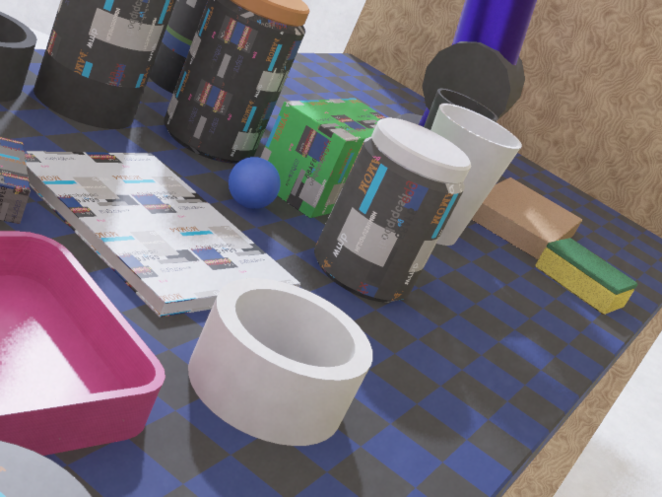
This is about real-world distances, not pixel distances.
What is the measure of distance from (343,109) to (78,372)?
440 mm

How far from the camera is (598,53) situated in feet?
4.197

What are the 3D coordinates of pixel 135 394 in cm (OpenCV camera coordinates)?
(-9.6, 7.2, 47.4)

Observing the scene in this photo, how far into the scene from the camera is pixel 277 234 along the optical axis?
0.782 metres

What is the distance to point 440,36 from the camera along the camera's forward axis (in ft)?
4.547

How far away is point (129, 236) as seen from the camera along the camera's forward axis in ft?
2.142

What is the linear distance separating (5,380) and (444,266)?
1.538 ft

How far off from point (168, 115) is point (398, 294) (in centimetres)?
27.9

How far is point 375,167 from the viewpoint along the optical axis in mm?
708

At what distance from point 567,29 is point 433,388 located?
0.784 m

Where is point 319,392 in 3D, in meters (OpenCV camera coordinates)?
(-0.006, 0.080, 0.527)

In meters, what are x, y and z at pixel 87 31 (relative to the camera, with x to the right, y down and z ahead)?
(-0.197, -0.176, 0.781)

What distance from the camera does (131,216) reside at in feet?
2.227

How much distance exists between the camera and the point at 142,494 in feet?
1.512

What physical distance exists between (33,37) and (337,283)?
12.87 inches

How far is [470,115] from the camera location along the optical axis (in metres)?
0.929

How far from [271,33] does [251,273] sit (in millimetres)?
240

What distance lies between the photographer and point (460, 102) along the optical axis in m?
1.002
